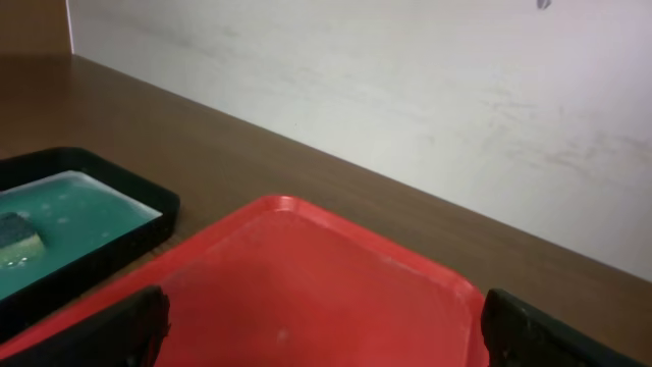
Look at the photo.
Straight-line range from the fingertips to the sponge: 33.1 centimeters.
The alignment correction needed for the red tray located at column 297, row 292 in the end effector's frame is 2.7 centimeters left and 16.9 centimeters down.
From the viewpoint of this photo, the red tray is 33.4 centimeters away.
